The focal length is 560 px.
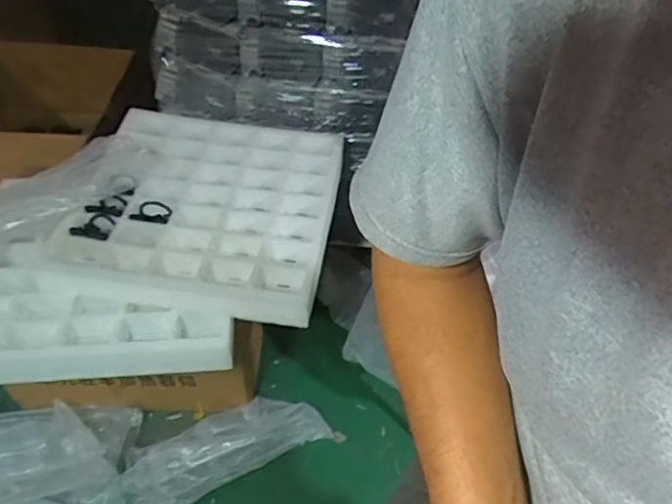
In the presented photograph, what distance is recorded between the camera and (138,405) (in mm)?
1399

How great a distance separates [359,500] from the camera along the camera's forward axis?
4.321ft

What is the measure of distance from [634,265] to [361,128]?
3.970 ft

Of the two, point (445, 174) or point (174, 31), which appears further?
point (174, 31)

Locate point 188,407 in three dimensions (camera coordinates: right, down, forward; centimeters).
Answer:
(-37.9, 39.9, 143.2)

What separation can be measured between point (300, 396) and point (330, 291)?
0.30 metres

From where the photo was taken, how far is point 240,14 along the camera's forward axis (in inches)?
49.95

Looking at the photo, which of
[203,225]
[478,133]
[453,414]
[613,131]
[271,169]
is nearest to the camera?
[613,131]

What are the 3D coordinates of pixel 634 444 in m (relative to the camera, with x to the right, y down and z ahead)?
(0.118, 0.076, 0.221)

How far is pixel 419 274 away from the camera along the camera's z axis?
379mm

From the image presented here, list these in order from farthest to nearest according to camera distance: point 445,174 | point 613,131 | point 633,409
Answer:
point 445,174 → point 633,409 → point 613,131

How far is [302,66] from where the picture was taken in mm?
1310

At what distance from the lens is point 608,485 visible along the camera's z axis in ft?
0.93

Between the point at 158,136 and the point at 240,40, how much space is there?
30.3cm

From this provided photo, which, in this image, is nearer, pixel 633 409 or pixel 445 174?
pixel 633 409

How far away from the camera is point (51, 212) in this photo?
114.2 cm

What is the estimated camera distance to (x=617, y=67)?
17.9 cm

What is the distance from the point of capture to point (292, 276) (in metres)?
1.09

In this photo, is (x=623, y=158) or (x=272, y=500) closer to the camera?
(x=623, y=158)

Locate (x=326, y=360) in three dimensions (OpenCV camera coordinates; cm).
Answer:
(-2.6, 30.4, 155.9)

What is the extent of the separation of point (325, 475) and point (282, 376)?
28.3 centimetres

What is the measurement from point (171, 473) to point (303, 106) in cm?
92.4

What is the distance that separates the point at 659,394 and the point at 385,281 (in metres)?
0.20
